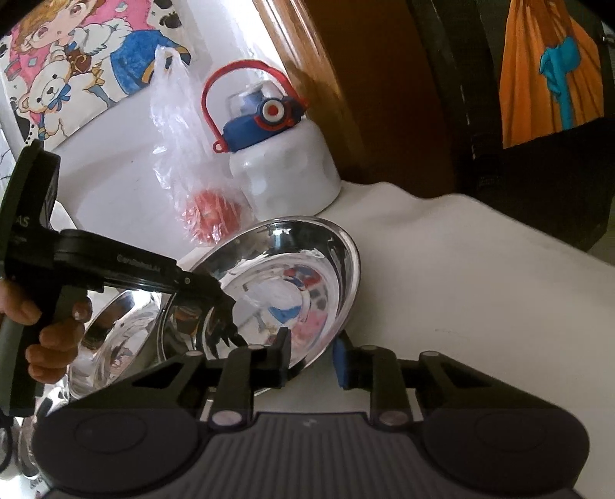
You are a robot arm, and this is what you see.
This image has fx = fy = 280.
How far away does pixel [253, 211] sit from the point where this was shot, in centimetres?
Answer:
I'd estimate 31.2cm.
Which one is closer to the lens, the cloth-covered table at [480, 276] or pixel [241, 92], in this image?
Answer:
The cloth-covered table at [480, 276] is nearer.
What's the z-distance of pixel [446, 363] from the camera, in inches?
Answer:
Maybe 3.1in.
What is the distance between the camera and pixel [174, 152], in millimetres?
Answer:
Roughly 253mm.
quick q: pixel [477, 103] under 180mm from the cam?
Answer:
No
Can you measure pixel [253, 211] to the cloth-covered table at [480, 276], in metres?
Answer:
0.242m or so.
